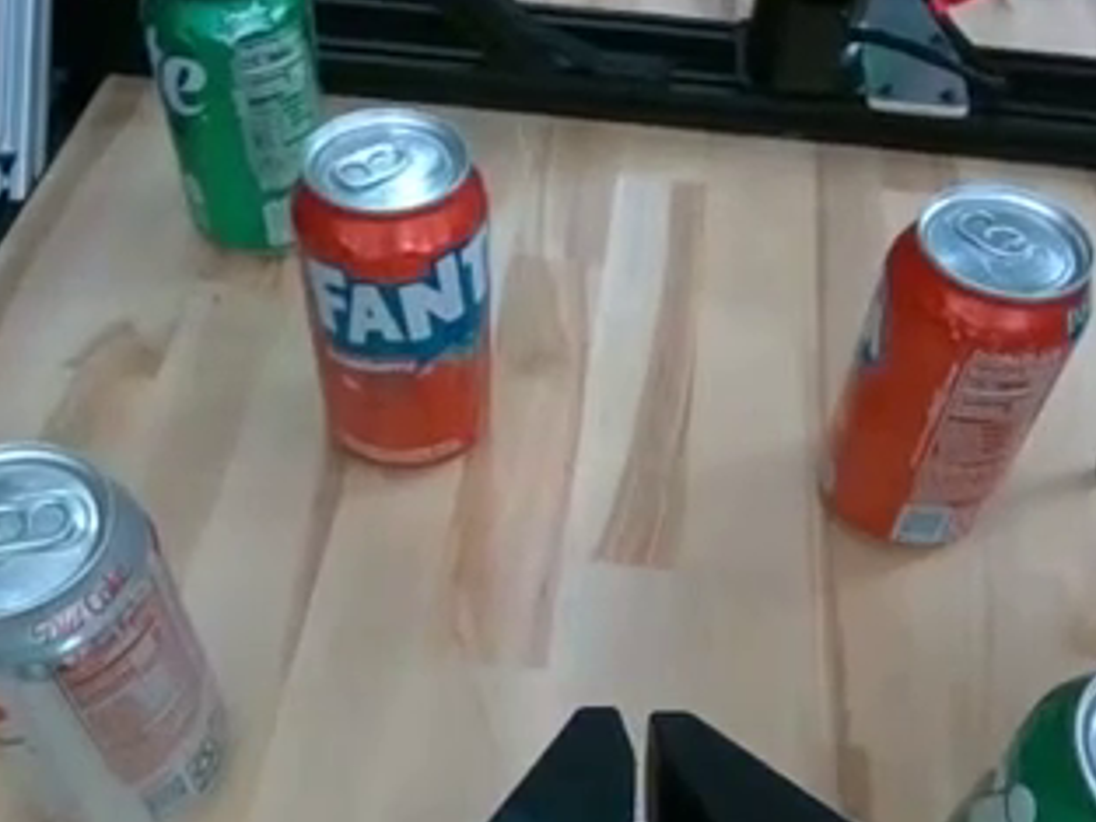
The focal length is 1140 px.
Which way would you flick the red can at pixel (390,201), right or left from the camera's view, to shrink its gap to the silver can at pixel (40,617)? left
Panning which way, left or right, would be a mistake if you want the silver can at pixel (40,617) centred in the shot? right
